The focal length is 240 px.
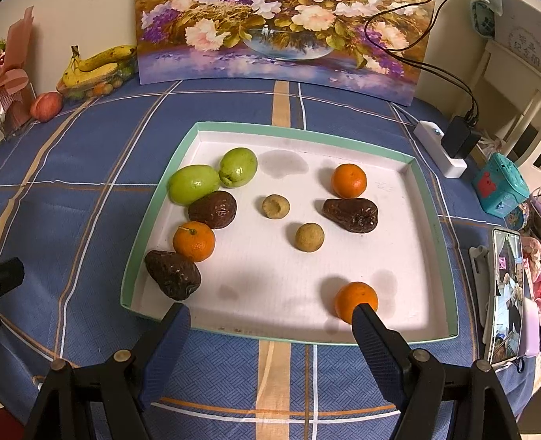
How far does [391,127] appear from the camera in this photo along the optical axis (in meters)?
0.368

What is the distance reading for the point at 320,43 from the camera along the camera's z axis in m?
0.366

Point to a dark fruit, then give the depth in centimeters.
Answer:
(213,209), 20.8 centimeters

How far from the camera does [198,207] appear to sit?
21.1 cm

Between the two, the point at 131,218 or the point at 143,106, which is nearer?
the point at 131,218

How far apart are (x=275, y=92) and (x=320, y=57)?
0.416 ft

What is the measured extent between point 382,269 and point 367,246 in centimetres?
2.8

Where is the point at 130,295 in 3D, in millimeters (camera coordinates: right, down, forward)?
(-115, 60, 167)

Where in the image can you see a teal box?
(501, 185)

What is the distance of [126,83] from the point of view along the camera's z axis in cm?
43.1

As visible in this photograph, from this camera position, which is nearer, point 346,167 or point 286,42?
point 346,167

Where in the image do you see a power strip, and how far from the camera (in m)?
(438, 150), 0.323 m

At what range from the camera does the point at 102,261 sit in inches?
7.85

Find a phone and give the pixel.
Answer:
[505, 294]

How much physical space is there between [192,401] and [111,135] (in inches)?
14.88

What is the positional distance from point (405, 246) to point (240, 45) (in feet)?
1.440

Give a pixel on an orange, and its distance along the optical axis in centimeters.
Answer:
[194,241], 18.9 centimeters

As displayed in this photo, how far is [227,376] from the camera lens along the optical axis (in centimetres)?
15.5

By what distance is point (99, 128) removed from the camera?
1.051 feet

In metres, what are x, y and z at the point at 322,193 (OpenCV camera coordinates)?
(0.057, -0.030, 0.263)

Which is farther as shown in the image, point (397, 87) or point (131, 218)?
point (397, 87)

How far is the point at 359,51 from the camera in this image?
36.7 centimetres
